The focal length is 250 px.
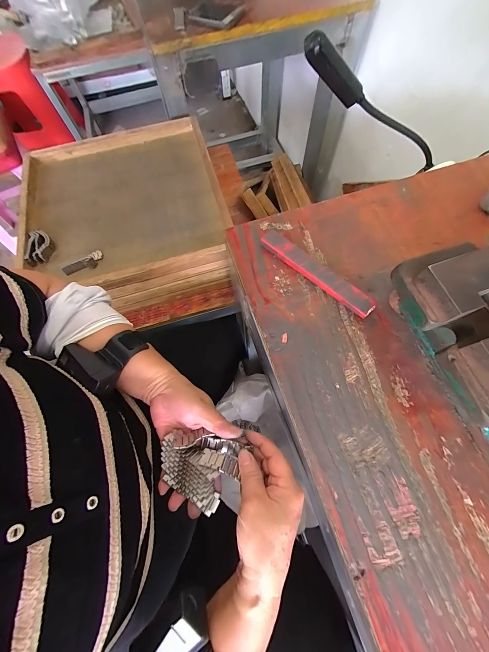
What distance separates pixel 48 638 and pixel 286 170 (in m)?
0.85

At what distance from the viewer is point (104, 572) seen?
0.19 meters

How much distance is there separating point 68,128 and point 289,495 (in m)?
1.64

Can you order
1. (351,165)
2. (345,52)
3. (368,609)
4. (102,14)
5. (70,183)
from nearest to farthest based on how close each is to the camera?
(368,609)
(70,183)
(345,52)
(351,165)
(102,14)

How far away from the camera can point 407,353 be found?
265 millimetres

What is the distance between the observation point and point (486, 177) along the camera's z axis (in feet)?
1.13

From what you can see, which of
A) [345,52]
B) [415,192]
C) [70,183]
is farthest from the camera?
[345,52]

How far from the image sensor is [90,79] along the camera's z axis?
1.31 metres

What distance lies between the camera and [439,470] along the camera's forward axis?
0.741 ft

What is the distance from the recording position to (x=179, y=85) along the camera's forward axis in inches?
22.55

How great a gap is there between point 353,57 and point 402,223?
0.63 metres

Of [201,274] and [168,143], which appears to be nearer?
[201,274]

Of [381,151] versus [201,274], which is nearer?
[201,274]

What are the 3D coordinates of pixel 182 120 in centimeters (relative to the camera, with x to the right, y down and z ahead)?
(-14.6, -48.3, 59.4)

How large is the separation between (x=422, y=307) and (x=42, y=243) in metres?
0.61

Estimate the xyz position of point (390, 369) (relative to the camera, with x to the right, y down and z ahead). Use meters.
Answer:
(0.150, 0.044, 0.259)

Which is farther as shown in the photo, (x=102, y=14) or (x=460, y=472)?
(x=102, y=14)

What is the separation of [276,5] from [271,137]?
26.51 inches

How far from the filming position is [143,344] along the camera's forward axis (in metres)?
0.32

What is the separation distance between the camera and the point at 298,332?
0.28 meters

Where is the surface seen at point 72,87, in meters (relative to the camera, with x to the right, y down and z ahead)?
(-0.895, -1.242, 1.314)

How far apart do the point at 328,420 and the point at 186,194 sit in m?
0.52

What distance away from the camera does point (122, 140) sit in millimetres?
590
